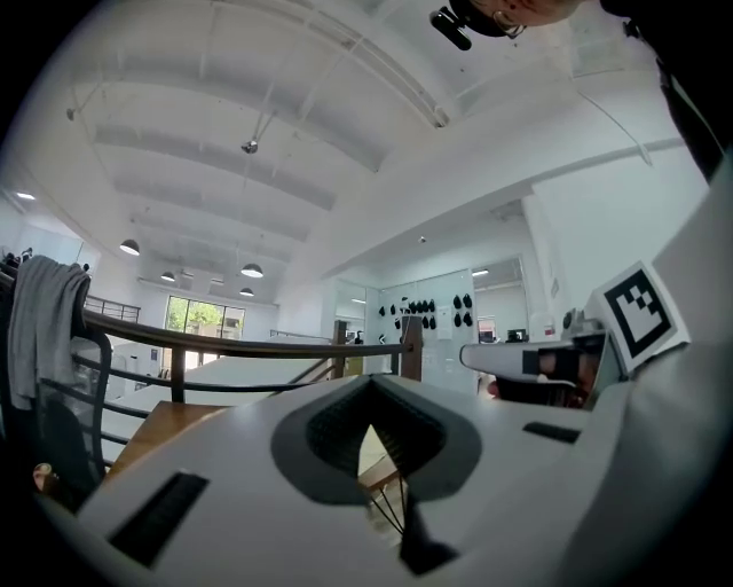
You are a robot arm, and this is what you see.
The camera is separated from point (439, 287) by 3.46 m.
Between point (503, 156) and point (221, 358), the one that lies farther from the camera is point (221, 358).
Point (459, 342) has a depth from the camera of 2.91 m.
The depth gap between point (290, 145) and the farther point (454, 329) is 1.02 m.
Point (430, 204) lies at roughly 1.56 m from the camera.
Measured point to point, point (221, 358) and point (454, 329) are 3.70 m apart.
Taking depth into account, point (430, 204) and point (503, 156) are 0.82 m apart.
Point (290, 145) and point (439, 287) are 3.71 m apart.
